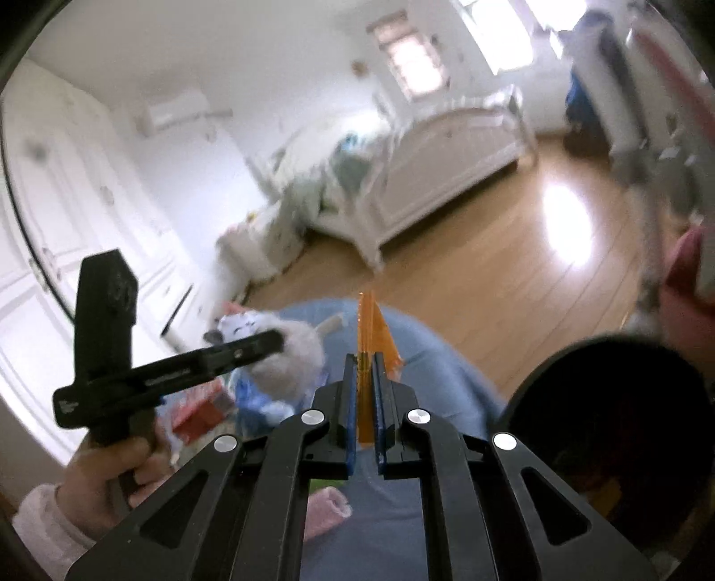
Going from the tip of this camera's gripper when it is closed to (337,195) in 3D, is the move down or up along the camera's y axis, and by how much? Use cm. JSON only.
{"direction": "up", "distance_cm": 59.0}

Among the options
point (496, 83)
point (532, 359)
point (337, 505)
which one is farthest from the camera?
point (496, 83)

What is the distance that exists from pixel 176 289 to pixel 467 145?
2204 millimetres

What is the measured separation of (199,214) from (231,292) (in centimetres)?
90.1

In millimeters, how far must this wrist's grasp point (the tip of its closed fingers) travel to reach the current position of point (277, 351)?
73

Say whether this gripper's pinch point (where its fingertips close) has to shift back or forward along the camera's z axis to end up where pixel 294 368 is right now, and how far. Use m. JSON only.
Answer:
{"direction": "forward", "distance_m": 0.052}

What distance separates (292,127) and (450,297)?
10.196ft

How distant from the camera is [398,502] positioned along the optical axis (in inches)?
5.78

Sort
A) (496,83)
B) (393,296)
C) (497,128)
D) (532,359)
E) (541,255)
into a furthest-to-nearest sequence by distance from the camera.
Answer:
(496,83) > (497,128) > (393,296) > (541,255) > (532,359)

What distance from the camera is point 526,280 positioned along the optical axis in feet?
3.316

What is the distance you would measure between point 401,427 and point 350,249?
2224 mm

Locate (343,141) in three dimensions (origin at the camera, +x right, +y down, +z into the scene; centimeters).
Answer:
(-20.1, -196.8, 311.1)

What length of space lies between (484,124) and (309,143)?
2228 millimetres

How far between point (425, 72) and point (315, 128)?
1834mm

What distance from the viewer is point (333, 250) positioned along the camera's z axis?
2439 mm

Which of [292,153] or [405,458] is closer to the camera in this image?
[405,458]

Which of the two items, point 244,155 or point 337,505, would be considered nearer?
point 337,505

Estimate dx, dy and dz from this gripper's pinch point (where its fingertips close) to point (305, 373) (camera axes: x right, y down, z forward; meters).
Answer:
(-0.039, 0.017, 0.057)

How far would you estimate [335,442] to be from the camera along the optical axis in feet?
0.245

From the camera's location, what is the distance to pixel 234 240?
2.532m

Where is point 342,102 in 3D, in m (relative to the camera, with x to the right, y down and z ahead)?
(-0.242, -2.665, 3.093)

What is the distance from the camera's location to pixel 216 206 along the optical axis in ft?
8.537

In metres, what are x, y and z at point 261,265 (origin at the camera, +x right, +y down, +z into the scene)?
(-0.982, -0.315, 2.629)

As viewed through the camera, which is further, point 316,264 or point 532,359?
point 316,264

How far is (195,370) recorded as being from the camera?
0.383 ft

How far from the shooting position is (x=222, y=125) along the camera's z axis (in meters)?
2.625

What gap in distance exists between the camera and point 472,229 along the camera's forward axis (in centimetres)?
154.9
